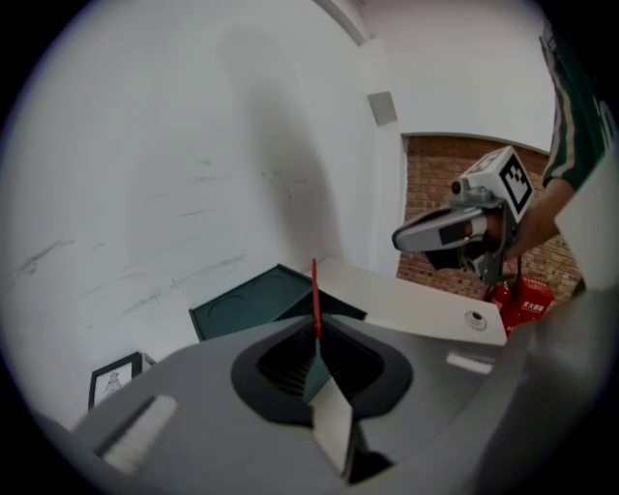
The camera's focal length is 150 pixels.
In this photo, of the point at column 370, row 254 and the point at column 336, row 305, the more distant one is the point at column 370, row 254.
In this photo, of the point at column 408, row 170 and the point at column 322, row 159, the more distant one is the point at column 408, row 170.
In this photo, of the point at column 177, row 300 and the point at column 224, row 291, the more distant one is the point at column 224, row 291.
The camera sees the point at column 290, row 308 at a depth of 0.26 meters.
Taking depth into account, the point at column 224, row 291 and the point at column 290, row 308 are 0.15 meters apart.
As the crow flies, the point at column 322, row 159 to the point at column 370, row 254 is 0.79 meters.
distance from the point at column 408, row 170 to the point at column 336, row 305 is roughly 1.15 meters
